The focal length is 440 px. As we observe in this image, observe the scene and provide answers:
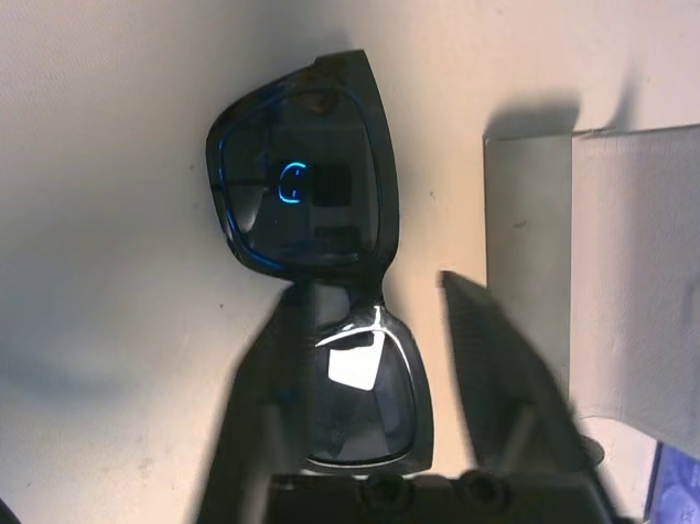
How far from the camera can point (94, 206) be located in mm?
121

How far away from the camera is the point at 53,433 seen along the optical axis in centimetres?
12.5

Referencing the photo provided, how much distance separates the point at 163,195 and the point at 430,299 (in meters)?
0.106

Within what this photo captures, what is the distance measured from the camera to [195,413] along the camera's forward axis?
0.143 meters

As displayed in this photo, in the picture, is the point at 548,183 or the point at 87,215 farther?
the point at 548,183

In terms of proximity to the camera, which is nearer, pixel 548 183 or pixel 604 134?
pixel 548 183

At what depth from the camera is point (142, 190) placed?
0.413ft

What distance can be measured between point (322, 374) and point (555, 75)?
161mm

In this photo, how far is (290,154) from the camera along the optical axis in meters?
0.134

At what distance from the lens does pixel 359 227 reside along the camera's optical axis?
13.5 cm

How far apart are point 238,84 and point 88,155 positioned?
0.048m

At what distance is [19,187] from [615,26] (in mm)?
244

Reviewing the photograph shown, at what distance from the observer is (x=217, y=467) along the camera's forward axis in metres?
0.069

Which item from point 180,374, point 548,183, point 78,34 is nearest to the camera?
point 78,34

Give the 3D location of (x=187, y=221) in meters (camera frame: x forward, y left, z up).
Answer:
(0.133, 0.050, 0.012)

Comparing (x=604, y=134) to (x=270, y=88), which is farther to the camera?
(x=604, y=134)

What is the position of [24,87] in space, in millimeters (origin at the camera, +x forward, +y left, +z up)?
(110, 84, 45)

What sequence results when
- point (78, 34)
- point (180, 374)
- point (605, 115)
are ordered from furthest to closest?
point (605, 115)
point (180, 374)
point (78, 34)

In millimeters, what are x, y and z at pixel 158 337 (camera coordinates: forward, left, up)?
(134, 60, -24)

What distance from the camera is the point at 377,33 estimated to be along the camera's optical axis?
14.9 cm

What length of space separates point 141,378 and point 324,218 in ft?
0.249

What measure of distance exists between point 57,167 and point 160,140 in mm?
28

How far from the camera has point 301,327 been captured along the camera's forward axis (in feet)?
0.341
